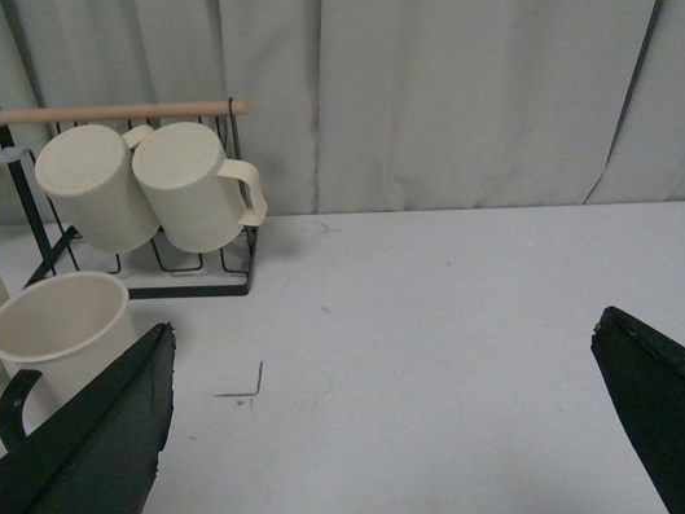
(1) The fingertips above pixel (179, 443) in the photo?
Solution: yes
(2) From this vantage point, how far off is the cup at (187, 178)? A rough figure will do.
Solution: 16 in
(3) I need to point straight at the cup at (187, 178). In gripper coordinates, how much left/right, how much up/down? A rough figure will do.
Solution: left by 5 in / down by 4 in
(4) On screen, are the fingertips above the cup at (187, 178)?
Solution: no
